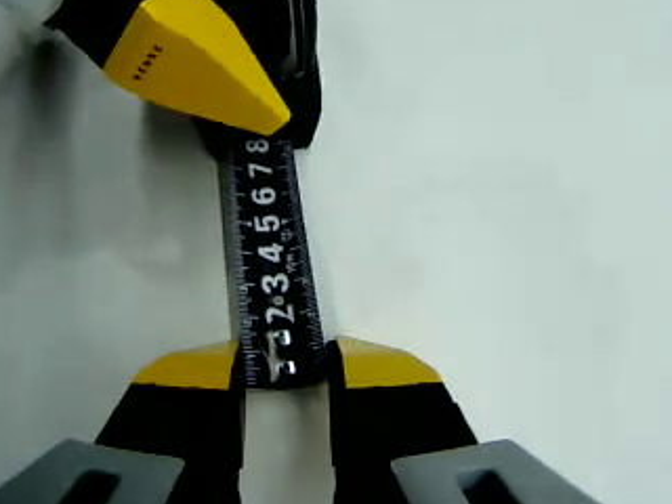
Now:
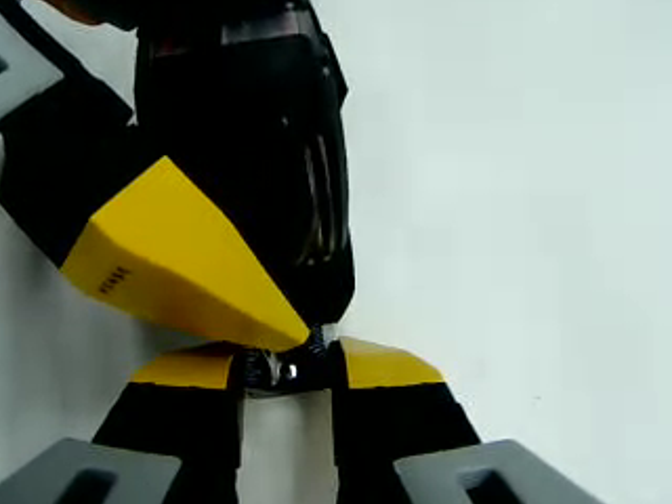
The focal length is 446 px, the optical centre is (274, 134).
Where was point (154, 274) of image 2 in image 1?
[182, 53]
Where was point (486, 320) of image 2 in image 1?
[452, 160]
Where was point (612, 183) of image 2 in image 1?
[561, 65]
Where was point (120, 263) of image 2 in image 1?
[157, 41]
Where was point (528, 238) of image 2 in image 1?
[485, 99]
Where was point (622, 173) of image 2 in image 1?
[571, 59]
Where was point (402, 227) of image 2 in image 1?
[374, 86]
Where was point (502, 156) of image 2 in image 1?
[460, 37]
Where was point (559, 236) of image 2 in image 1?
[513, 100]
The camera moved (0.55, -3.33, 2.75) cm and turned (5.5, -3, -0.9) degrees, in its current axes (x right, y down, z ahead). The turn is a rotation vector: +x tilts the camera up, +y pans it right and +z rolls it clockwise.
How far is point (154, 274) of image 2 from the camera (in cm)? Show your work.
Match in image 1: (182, 53)
Lens distortion: too large to triangulate
Depth ≈ 7.3 cm
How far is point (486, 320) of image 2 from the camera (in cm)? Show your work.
Match in image 1: (452, 160)
Lens distortion: too large to triangulate
Depth ≈ 12.0 cm
